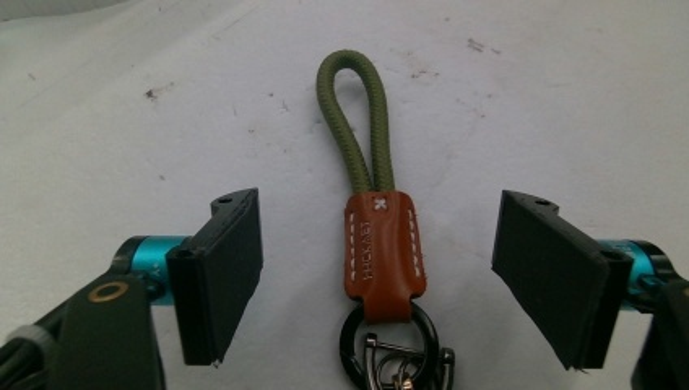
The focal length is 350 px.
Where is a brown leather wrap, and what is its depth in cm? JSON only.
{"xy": [384, 262], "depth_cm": 10.3}
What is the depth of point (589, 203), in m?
0.12
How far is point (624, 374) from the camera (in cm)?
10.1
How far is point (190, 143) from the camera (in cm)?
13.9
